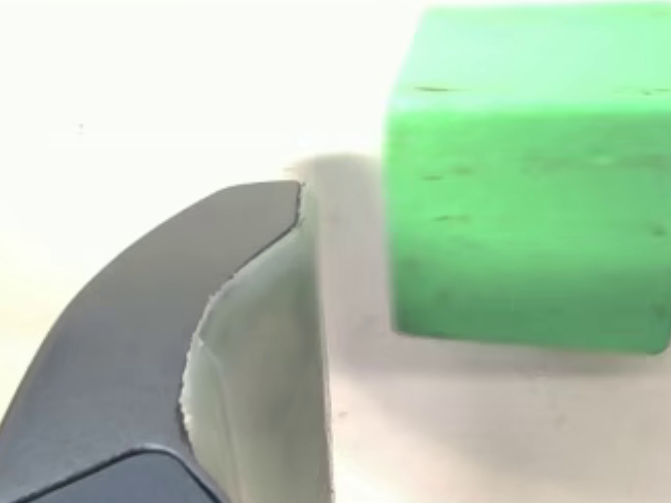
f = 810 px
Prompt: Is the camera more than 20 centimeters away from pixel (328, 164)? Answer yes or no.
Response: No.

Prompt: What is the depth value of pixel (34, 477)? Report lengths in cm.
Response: Approximately 7.2 centimeters.

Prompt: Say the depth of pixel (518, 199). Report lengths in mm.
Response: 107 millimeters.

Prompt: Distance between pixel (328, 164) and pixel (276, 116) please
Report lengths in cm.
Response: About 1.4 centimeters.

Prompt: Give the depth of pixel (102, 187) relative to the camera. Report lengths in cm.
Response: 17.4 centimeters.

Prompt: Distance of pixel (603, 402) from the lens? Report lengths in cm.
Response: About 17.7 centimeters.

